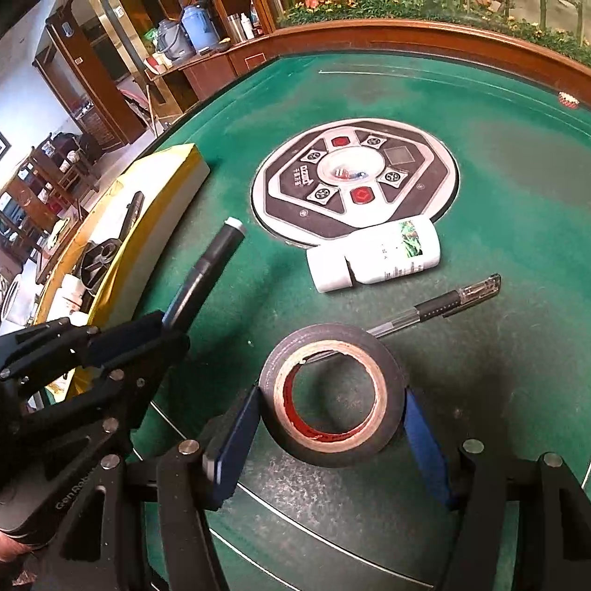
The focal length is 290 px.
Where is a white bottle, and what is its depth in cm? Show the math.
Pixel: (401, 247)
Endpoints: (310, 271), (437, 238)
Size in the image = sqrt((437 - 310)**2 + (271 - 238)**2) = 131 px
Real size ~ 7.8 cm
Distance from the camera = focal length * real size / size in the image = 290 * 7.8 / 131 = 17.3 cm
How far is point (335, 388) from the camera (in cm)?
16.4
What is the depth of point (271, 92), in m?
0.371
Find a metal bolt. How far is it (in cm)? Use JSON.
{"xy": [473, 447], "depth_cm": 7.2}
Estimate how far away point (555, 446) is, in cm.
11.9
